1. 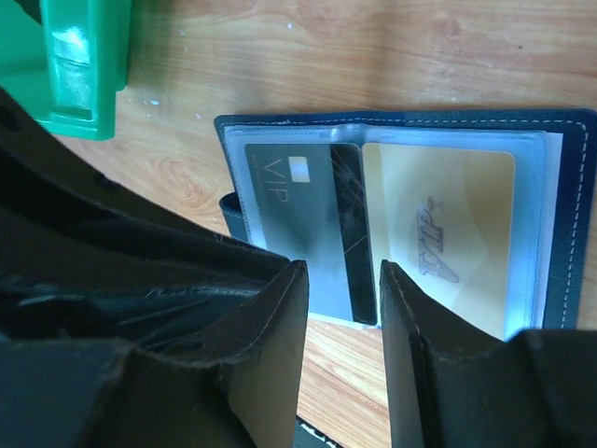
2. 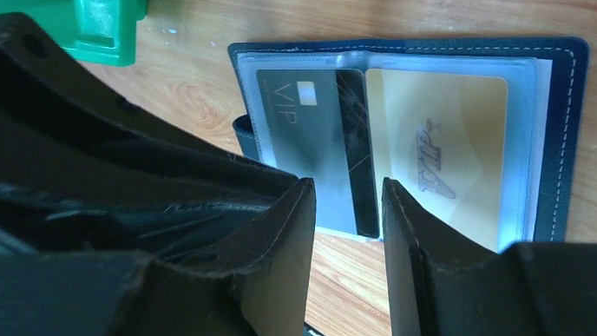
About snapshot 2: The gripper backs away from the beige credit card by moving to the left.
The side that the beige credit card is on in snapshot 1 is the right.
